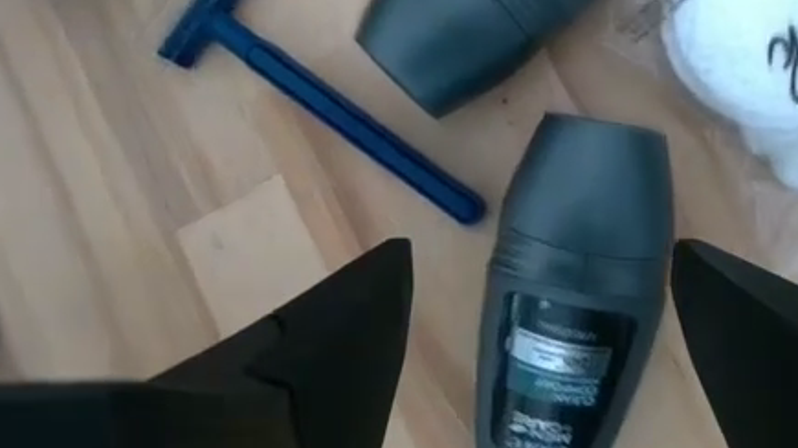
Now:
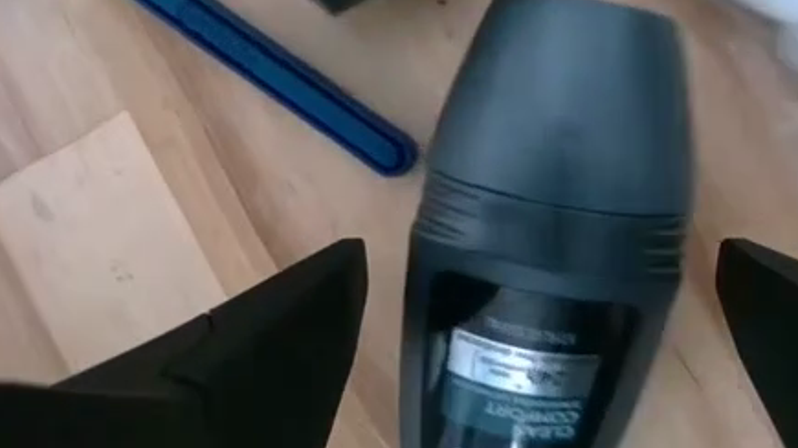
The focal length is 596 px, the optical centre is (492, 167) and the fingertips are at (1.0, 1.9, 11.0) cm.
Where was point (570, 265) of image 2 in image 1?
[593, 289]
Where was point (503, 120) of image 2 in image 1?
[550, 197]
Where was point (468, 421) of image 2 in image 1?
[523, 391]
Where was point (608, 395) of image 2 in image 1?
[617, 375]
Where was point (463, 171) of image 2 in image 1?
[523, 228]
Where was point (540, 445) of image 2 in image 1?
[572, 409]
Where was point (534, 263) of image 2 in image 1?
[569, 287]
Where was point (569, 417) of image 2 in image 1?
[591, 390]
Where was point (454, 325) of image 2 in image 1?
[516, 326]
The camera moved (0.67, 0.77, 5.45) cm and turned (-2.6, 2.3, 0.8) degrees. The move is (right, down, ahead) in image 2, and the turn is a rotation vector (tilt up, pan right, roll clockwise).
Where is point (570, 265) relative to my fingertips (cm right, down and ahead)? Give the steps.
In image 1: (593, 289)
Lens distortion: small
Corrected for the turn = (593, 289) rotated by (2.6, -2.3, -0.8) degrees = (569, 259)
Disparity in y = 259 - 265 = -6 px, too small to triangulate
Depth by eye ≈ 8.9 cm
Right of the camera = (x - centre x) * depth / focal length = (570 - 492) * 8.9 / 596 = 1.2 cm
Down from the camera = (y - centre y) * depth / focal length = (265 - 167) * 8.9 / 596 = 1.5 cm
From the fingertips = (right, down, depth) - fingertips = (1.2, 1.5, 8.9) - (1.0, 1.9, 11.0) = (0.2, -0.4, -2.1) cm
Between the fingers? maybe
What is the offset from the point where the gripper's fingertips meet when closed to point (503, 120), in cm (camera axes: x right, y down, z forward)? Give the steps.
In image 1: (550, 197)
Lens distortion: small
Corrected for the turn = (550, 197) rotated by (2.6, -2.3, -0.8) degrees = (526, 169)
Disparity in y = 169 - 120 = 49 px
Pixels from centre = 169 - 167 = 2 px
Depth = (focal length * move down - pixels from centre * move ahead) / disparity = (596 * 0.77 - 2 * 5.45) / 49 = (458.92 - 10.9) / 49 = 448.02 / 49 = 9.1 cm
Right of the camera = (x - centre x) * depth / focal length = (503 - 492) * 9.1 / 596 = 0.2 cm
Down from the camera = (y - centre y) * depth / focal length = (120 - 167) * 9.1 / 596 = -0.7 cm
From the fingertips = (right, down, depth) - fingertips = (0.2, -0.7, 9.1) - (1.0, 1.9, 11.0) = (-0.8, -2.6, -1.9) cm
Between the fingers? no
